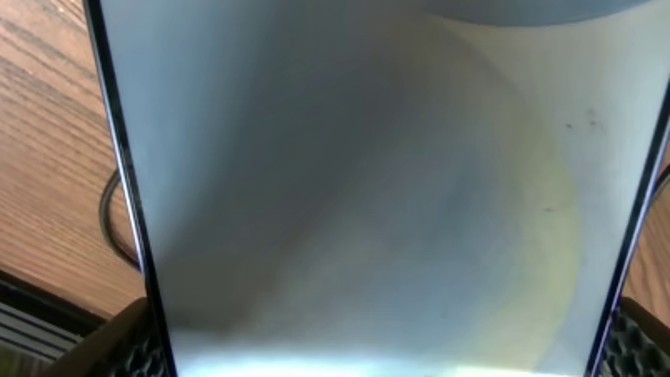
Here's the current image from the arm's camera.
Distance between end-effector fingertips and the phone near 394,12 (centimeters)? 5.8 centimeters
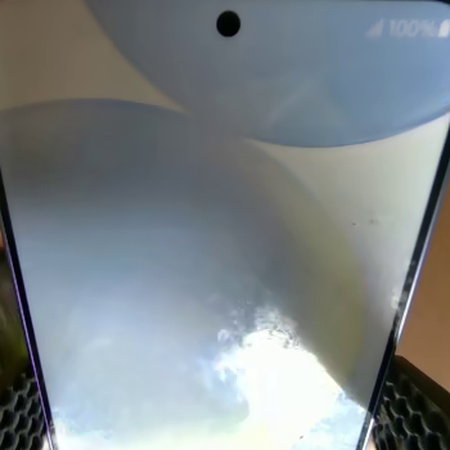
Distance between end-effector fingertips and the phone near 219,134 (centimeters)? 5.8 centimeters
